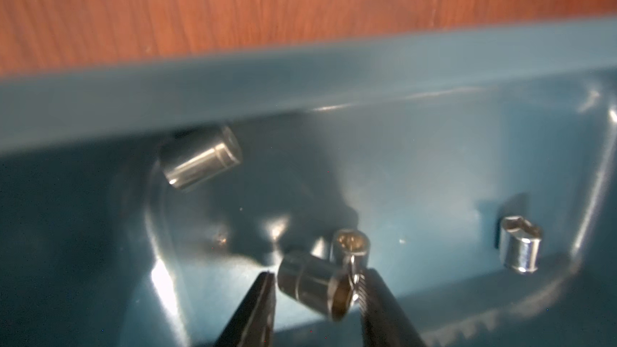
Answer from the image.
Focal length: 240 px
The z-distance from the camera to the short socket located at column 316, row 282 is 8.8 centimetres.
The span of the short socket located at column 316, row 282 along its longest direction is 3.0 centimetres.
